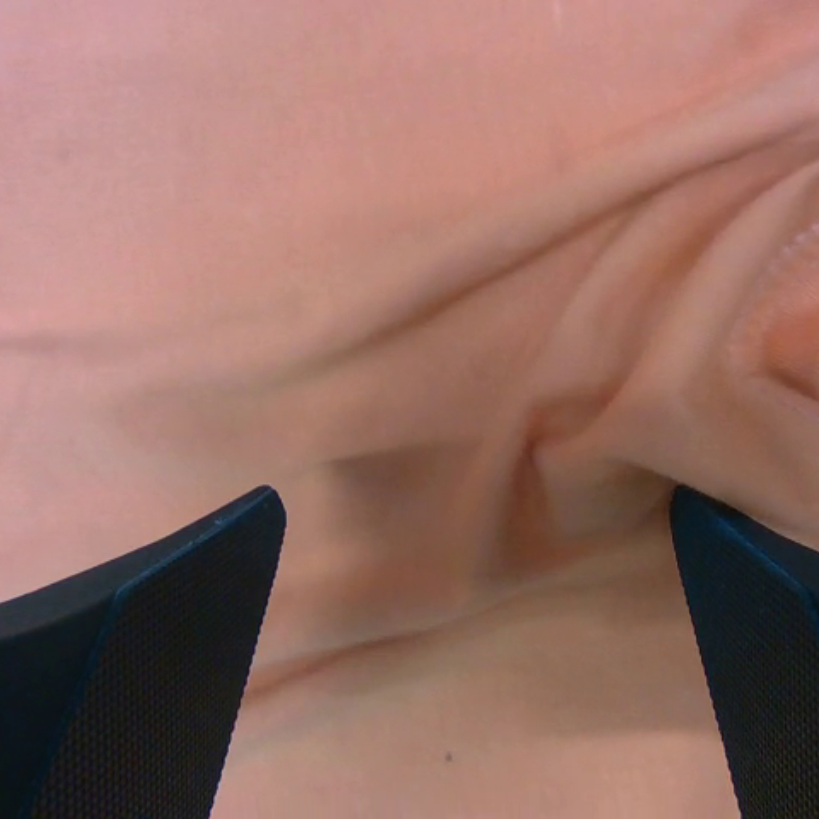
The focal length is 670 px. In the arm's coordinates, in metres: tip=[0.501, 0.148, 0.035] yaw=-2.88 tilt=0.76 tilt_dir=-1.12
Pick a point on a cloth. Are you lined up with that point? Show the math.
Cloth: at (482, 273)
Going straight down, the gripper lands at: (484, 486)
Error right in the picture ≈ 0.000 m
Error up in the picture ≈ 0.051 m
Picture right, in the arm's axes = (cos(yaw), sin(yaw)) = (cos(-2.88), sin(-2.88)) = (-0.966, -0.259)
Picture up, in the arm's axes = (-sin(yaw), cos(yaw)) = (0.259, -0.966)
Move = error right * picture right + error up * picture up = 0.000 * (-0.966, -0.259) + 0.051 * (0.259, -0.966) = (0.013, -0.049) m
New position = tip + move = (0.501, 0.148) + (0.013, -0.049) = (0.514, 0.099) m
Distance to move = sqrt(0.013^2 + (-0.049)^2) = 0.051 m
Lined up (within 0.02 m)? 0.051 >= 0.02, so no
